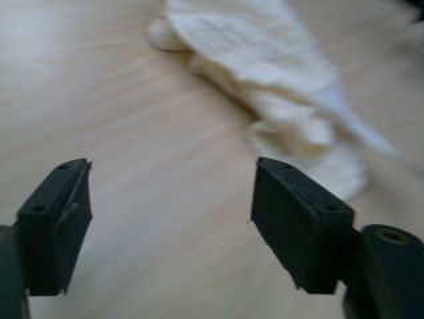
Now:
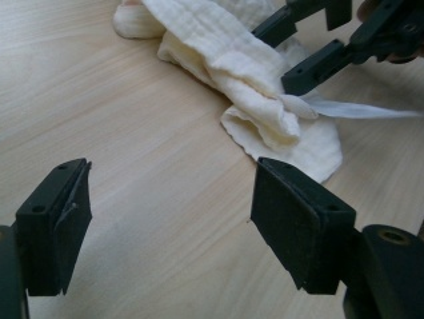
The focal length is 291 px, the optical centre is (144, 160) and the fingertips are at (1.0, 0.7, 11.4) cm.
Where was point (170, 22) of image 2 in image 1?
[194, 41]
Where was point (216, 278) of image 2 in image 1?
[232, 281]
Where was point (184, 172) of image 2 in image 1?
[208, 181]
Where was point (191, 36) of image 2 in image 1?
[216, 53]
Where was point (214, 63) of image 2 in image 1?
[239, 76]
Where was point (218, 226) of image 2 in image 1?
[237, 233]
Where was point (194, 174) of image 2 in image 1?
[217, 183]
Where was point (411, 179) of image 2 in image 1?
out of view
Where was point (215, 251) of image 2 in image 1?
[233, 256]
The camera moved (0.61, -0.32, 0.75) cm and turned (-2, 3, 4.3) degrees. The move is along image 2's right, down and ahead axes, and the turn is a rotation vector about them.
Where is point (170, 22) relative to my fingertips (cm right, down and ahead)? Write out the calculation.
Same point in image 1: (194, 41)
Lens distortion: small
Without the rotation = (194, 41) rotated by (2, -3, -4.3) degrees = (170, 27)
Shift in y = 27 - 22 = 5 px, too small to triangulate
Depth ≈ 20.4 cm
Right of the camera = (x - centre x) · depth / focal length = (170 - 144) · 20.4 / 291 = 1.8 cm
Down from the camera = (y - centre y) · depth / focal length = (22 - 160) · 20.4 / 291 = -9.7 cm
From the fingertips = (right, down, depth) - fingertips = (1.8, -9.7, 20.4) - (1.0, 0.7, 11.4) = (0.8, -10.4, 9.0) cm
Would closing now pinch that exact spot? no
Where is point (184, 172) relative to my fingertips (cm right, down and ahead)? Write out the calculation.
Same point in image 1: (208, 181)
Lens distortion: small
Without the rotation = (208, 181) rotated by (2, -3, -4.3) degrees = (193, 166)
Shift in x = 193 - 184 = 9 px, too small to triangulate
Depth ≈ 17.5 cm
Right of the camera = (x - centre x) · depth / focal length = (184 - 144) · 17.5 / 291 = 2.4 cm
Down from the camera = (y - centre y) · depth / focal length = (172 - 160) · 17.5 / 291 = 0.7 cm
From the fingertips = (right, down, depth) - fingertips = (2.4, 0.7, 17.5) - (1.0, 0.7, 11.4) = (1.4, 0.0, 6.1) cm
Would closing now pinch that exact spot? no
